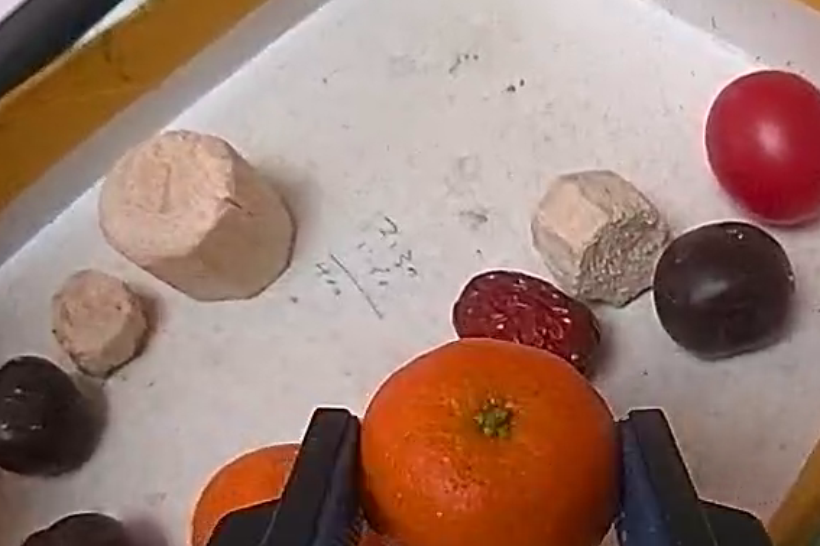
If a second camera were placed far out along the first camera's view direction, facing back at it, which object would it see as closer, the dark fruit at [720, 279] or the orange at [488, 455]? the dark fruit
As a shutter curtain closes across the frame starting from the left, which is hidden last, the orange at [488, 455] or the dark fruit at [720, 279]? the dark fruit
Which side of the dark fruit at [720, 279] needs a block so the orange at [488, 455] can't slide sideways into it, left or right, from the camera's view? left
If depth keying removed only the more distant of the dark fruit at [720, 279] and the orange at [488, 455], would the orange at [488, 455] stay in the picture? yes
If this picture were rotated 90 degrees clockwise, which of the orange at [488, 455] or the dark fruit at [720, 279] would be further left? the orange
